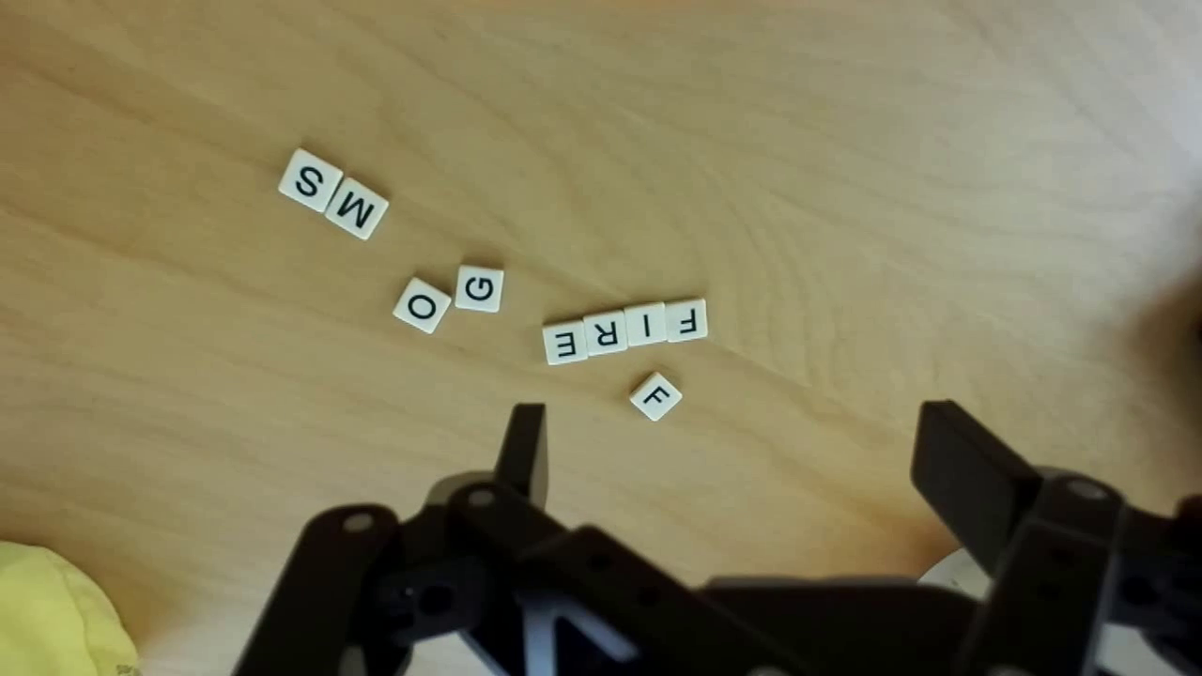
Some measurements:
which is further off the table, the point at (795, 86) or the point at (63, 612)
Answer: It's the point at (63, 612).
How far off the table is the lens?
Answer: It's 29.1 centimeters up.
